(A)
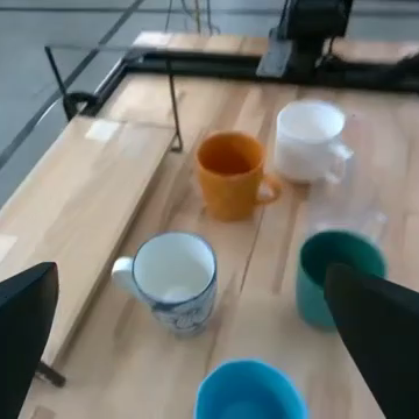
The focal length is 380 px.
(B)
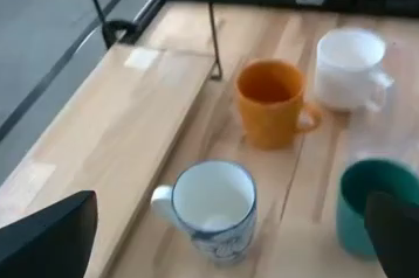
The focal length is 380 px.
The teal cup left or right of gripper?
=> right
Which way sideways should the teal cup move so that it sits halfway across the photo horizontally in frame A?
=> left
